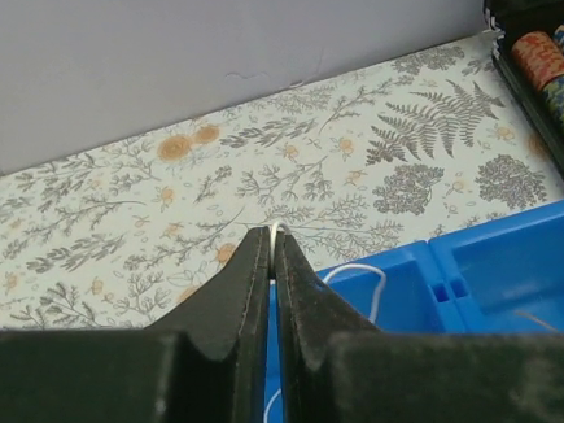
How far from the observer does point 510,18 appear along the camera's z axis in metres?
0.517

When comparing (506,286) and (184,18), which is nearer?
(506,286)

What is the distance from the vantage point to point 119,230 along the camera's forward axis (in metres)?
0.521

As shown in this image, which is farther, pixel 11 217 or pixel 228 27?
pixel 11 217

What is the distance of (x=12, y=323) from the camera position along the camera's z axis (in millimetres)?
483

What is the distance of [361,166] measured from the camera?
0.506 metres

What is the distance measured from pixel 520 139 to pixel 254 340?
18.98 inches

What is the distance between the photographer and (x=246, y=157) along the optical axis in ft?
1.784

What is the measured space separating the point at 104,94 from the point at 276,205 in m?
0.230

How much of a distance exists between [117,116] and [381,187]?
30.9 centimetres

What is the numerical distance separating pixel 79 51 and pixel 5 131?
0.140 metres

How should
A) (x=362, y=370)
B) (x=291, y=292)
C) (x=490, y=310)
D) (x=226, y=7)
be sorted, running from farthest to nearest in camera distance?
(x=226, y=7)
(x=490, y=310)
(x=291, y=292)
(x=362, y=370)

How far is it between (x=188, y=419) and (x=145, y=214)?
507mm

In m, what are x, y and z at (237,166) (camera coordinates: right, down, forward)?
(-0.047, -0.048, 0.539)

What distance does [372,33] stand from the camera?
1.825 feet

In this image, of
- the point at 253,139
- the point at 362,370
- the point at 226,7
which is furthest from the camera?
the point at 253,139

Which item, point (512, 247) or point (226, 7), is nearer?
point (512, 247)

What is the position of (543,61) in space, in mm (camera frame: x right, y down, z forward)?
(250, -143, 476)

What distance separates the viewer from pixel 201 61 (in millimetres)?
539

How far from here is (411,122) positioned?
0.525 metres

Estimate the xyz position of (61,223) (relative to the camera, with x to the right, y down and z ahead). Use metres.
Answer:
(-0.236, 0.013, 0.543)

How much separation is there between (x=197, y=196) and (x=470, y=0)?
368 mm

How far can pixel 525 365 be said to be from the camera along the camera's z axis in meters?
0.033
